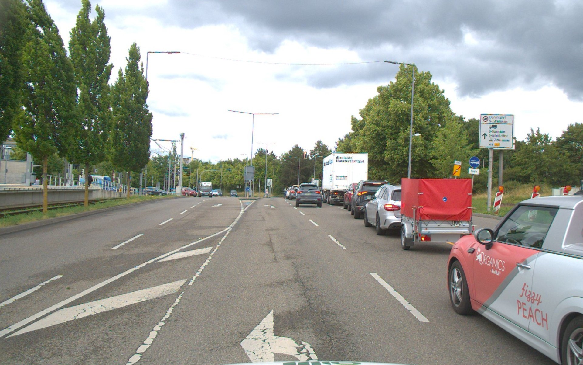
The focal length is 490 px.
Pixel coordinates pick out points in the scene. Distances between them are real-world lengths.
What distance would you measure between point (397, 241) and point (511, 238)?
775 cm

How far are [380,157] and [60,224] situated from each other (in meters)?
33.2

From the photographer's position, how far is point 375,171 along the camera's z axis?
190ft

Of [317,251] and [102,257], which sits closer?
[102,257]

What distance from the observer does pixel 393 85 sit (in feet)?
152

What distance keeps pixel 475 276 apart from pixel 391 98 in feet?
135

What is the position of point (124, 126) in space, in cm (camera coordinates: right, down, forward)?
(-1210, -358, 3461)

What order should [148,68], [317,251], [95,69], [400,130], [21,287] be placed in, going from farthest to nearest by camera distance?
[400,130], [148,68], [95,69], [317,251], [21,287]

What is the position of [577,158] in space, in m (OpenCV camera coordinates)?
(41.99, -2.92, 73.10)

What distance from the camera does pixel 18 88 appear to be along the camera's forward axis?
14.7 meters

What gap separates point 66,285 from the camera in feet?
23.3

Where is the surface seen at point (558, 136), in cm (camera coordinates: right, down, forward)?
(4022, -636, 7519)

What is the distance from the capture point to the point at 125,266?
28.0 ft

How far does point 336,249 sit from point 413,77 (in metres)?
32.6

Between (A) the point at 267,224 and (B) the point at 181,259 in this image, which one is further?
(A) the point at 267,224

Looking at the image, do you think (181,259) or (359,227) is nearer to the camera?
(181,259)

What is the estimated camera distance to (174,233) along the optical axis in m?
14.0

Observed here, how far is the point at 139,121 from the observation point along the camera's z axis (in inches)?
1375

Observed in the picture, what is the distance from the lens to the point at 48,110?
62.6 feet

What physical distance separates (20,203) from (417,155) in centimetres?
3007

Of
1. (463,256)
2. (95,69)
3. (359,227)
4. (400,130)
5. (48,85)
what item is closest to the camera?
(463,256)

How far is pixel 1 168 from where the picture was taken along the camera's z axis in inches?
1244

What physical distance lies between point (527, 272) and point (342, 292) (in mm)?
3008
